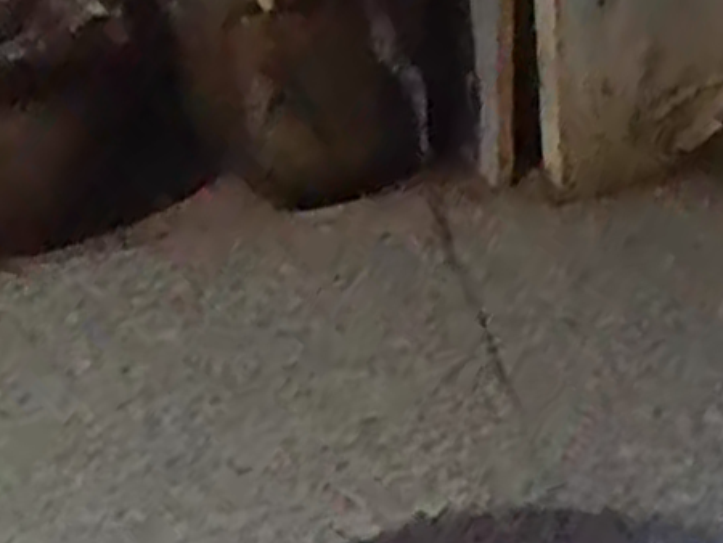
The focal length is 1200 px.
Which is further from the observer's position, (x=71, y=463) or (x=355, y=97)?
(x=355, y=97)

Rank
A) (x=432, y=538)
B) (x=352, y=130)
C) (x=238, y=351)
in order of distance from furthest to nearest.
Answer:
(x=352, y=130) → (x=238, y=351) → (x=432, y=538)

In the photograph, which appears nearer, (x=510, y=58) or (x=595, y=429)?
(x=595, y=429)

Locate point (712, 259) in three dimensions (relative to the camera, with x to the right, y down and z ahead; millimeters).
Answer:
(351, -12, 1186)

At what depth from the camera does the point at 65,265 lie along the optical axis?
1.189m

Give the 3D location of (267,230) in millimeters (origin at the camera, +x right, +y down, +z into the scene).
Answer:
(-93, -40, 1196)

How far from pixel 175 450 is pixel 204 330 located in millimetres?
119

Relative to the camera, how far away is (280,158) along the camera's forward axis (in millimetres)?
1163

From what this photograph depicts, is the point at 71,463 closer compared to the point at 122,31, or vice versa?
the point at 71,463

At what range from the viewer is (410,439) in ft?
3.297

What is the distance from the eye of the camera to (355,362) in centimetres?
104.0

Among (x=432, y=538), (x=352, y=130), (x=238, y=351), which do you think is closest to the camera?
(x=432, y=538)

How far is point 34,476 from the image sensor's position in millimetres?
992

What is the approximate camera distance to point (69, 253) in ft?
3.959

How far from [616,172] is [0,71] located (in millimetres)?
599

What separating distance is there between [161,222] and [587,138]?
42.9 centimetres

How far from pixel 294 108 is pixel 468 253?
0.225 m

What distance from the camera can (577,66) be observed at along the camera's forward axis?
44.02 inches

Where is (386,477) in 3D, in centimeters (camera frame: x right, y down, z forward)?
(2.0, 16.3, 94.9)

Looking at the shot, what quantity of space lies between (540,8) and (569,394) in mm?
354

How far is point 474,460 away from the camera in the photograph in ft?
3.268

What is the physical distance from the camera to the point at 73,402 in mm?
1051

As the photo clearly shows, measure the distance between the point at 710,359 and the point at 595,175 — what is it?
0.273m
